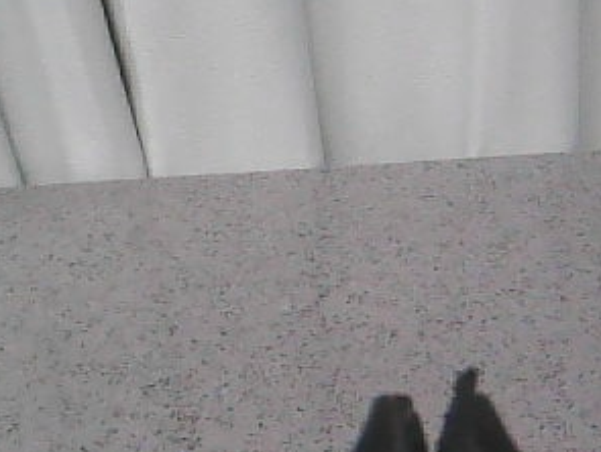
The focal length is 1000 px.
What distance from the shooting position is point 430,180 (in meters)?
0.592

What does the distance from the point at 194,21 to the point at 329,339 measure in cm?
19.6

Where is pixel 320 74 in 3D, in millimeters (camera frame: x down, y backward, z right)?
(-92, -606, 12)

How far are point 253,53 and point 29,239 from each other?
158 millimetres

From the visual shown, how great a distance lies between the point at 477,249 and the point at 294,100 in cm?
14.4

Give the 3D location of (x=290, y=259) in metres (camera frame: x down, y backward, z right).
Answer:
(0.018, -0.539, -0.005)

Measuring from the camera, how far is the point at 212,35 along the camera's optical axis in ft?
1.849

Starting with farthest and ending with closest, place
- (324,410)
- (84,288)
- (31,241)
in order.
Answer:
(31,241) > (84,288) > (324,410)

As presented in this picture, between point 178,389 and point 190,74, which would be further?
point 190,74

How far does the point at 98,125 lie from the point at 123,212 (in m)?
0.053

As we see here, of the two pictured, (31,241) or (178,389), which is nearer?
(178,389)

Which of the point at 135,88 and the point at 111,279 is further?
the point at 135,88

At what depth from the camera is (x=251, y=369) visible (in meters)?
0.471

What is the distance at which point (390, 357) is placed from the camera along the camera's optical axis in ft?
1.536

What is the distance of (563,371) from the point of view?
449 mm

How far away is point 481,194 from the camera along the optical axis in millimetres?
575

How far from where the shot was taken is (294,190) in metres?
0.595

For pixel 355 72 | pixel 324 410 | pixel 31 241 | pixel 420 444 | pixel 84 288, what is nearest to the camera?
pixel 420 444

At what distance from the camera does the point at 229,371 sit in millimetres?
471

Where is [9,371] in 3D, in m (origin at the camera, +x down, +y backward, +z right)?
(0.066, -0.487, -0.131)

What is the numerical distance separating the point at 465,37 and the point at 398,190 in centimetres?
9.7

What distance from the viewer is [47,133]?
60.8cm

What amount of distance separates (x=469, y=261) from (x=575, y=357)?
0.290 ft
